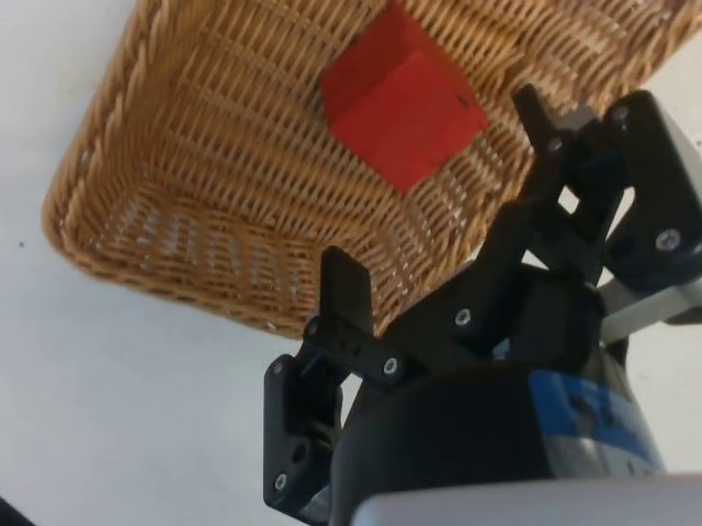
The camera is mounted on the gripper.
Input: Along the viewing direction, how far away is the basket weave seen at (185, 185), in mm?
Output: 351
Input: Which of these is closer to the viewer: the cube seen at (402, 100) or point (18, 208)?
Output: cube seen at (402, 100)
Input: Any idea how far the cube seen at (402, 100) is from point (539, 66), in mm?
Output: 82
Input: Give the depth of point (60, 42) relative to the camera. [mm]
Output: 312
